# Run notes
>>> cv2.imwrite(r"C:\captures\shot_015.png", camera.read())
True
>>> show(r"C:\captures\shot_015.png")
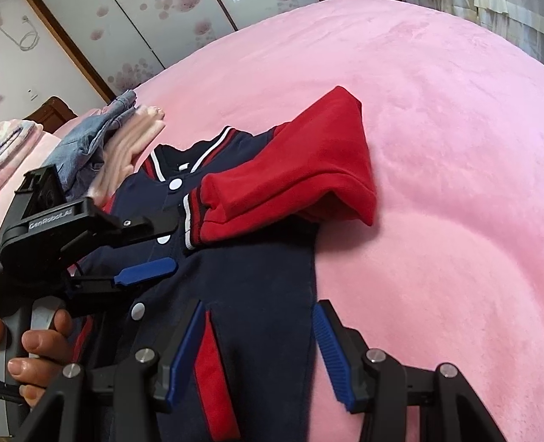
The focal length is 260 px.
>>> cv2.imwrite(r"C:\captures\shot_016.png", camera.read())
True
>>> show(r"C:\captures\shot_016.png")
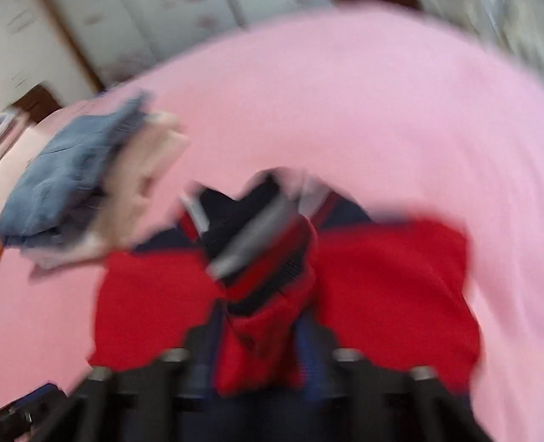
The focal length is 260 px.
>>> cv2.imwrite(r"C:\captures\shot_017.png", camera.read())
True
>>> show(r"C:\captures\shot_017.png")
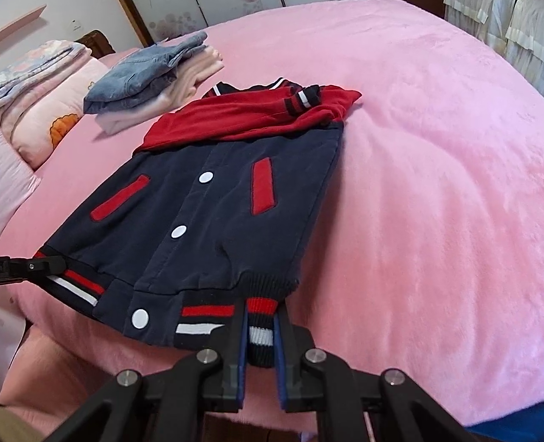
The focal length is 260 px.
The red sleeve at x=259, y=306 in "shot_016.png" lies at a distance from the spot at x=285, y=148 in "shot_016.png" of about 21.7 centimeters.
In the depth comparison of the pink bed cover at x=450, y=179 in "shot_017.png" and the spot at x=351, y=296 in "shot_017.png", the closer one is the spot at x=351, y=296 in "shot_017.png".
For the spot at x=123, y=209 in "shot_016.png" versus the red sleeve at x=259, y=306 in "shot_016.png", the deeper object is the spot at x=123, y=209 in "shot_016.png".
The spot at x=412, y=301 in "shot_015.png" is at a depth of 12.3 centimeters.
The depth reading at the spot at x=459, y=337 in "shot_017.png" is 13.4 centimeters.
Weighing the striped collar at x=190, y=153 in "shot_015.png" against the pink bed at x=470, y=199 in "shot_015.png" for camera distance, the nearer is the pink bed.
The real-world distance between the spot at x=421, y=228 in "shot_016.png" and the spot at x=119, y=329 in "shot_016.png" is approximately 25.5 centimeters.
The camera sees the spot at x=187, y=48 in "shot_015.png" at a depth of 167.4 centimeters.
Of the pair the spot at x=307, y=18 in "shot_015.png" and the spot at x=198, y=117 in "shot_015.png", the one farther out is the spot at x=307, y=18 in "shot_015.png".
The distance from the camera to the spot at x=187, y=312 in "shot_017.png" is 15.8 centimeters.
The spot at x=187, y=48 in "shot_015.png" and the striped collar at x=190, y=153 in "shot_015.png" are 196.5 centimeters apart.
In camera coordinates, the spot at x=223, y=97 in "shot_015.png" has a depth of 42.6 centimeters.
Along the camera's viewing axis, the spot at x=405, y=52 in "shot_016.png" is 39.9 centimeters out.
